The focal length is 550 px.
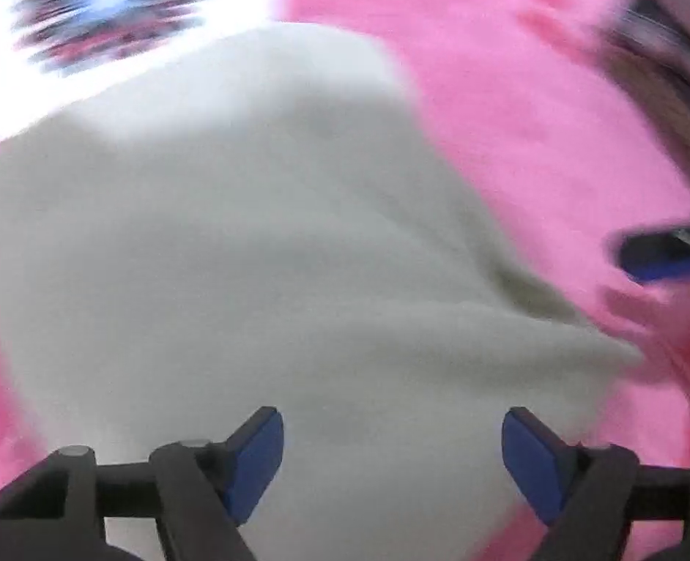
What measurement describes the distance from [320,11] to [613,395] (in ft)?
0.941

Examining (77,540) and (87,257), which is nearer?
(77,540)

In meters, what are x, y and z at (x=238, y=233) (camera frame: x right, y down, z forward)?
(-0.047, -0.020, 0.238)

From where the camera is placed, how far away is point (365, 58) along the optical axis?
0.994ft

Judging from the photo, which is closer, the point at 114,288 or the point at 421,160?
the point at 114,288

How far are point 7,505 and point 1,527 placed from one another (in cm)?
1.1

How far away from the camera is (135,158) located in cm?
24.6

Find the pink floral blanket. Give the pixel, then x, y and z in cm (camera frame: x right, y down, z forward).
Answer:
(535, 31), at (13.7, -18.6, 36.2)

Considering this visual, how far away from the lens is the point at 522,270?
10.39 inches

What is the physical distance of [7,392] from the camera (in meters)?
0.200

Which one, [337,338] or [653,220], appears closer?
[337,338]

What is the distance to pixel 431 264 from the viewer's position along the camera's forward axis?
0.255 m

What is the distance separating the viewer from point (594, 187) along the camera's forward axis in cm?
31.1

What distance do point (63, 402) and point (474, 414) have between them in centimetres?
17.2

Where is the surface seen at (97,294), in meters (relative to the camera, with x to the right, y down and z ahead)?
(-0.105, 0.005, 0.217)

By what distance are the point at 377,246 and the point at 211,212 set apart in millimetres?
77

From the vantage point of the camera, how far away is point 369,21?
33.0cm

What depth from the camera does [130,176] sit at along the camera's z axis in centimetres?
24.2
